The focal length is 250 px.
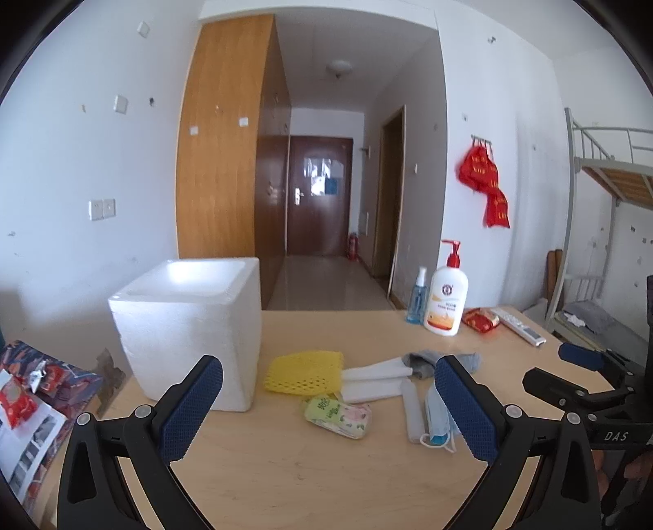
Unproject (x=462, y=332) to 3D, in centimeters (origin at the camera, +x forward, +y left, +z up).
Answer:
(49.9, -30.2, -10.9)

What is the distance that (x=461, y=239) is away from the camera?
5.238 feet

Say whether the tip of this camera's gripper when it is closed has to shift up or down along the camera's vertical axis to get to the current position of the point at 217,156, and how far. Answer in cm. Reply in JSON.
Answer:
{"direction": "up", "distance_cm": 86.9}

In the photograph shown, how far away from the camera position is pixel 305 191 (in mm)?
3825

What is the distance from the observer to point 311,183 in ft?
12.434

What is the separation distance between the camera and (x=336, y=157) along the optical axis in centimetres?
368.4

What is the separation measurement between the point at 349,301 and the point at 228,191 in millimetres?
1573

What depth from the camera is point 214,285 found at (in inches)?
14.85

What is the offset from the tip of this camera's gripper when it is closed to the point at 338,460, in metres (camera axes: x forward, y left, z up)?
(0.097, -0.012, -0.159)

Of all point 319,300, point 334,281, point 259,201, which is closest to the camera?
point 259,201

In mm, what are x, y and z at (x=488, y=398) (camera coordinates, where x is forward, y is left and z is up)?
(68, -56, -40)

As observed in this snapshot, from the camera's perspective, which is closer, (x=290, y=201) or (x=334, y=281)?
(x=334, y=281)

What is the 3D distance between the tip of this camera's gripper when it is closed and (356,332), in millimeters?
383

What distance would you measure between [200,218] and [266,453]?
1.633m

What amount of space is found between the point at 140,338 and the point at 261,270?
1.693m

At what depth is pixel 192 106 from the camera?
1216 mm

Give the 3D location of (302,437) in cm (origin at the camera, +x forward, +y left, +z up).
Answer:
(25.6, 3.0, -18.2)

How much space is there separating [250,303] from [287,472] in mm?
217

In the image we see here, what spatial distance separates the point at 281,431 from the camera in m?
0.262

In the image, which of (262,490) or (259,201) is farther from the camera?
(259,201)

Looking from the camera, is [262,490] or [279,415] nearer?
[262,490]

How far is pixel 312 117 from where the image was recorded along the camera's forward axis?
3.422m

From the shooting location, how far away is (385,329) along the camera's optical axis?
0.512 m

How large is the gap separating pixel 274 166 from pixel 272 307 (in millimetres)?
1390

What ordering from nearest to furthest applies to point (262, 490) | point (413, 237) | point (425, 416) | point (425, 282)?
point (262, 490) < point (425, 416) < point (425, 282) < point (413, 237)

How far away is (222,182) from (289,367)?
1488mm

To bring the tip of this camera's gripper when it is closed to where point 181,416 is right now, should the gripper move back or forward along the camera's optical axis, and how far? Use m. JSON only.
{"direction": "back", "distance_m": 0.065}
